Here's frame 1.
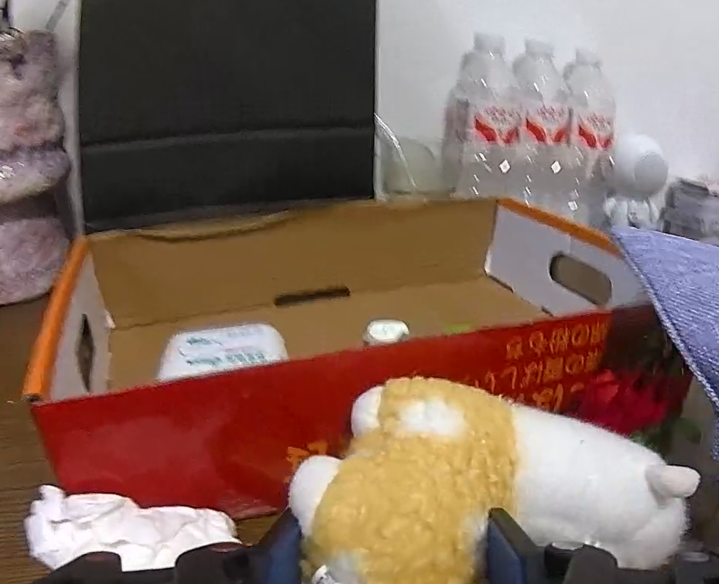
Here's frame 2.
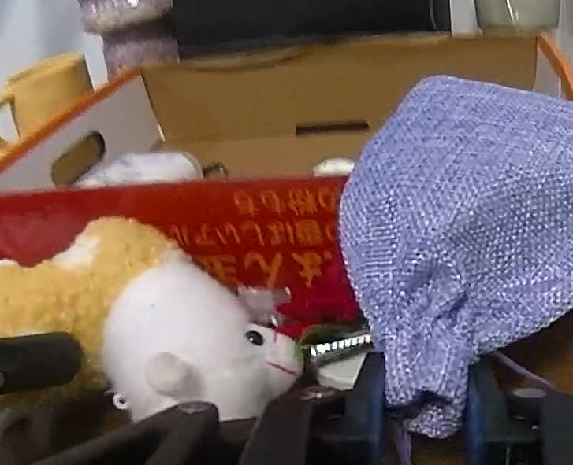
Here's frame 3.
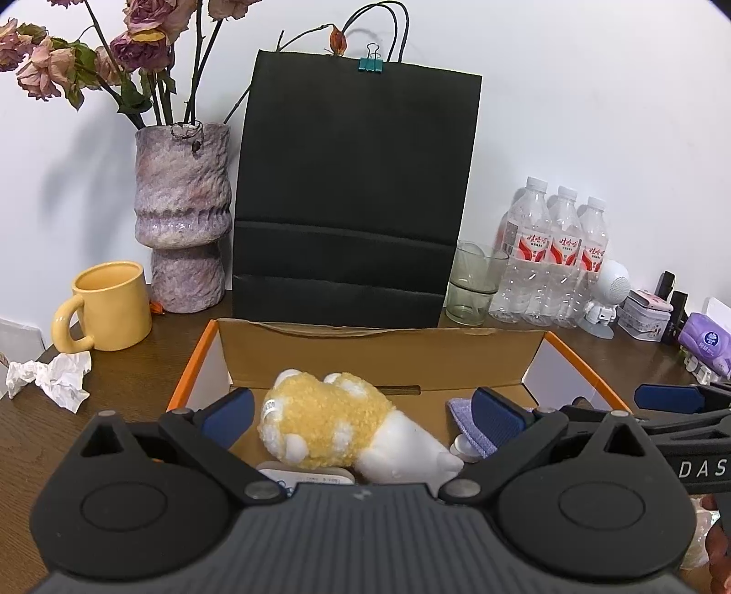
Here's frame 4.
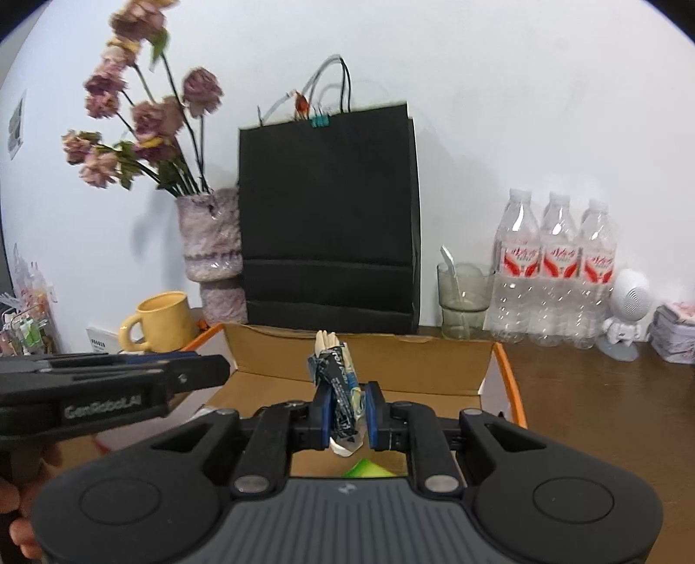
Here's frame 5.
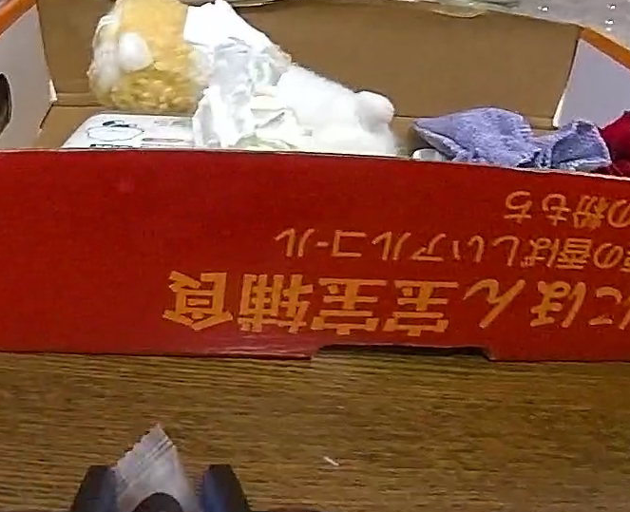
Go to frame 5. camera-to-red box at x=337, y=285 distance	20.2 cm
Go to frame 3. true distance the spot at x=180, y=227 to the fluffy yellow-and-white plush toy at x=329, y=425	29.8 cm
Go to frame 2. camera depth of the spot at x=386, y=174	16.3 cm
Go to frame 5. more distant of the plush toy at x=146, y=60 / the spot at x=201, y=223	The plush toy at x=146, y=60
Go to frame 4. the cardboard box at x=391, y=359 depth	34.1 cm
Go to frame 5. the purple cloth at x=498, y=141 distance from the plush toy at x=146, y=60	14.4 cm
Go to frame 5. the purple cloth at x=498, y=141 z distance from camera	28.7 cm
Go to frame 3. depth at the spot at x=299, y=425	17.0 cm
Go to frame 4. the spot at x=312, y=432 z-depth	8.9 cm
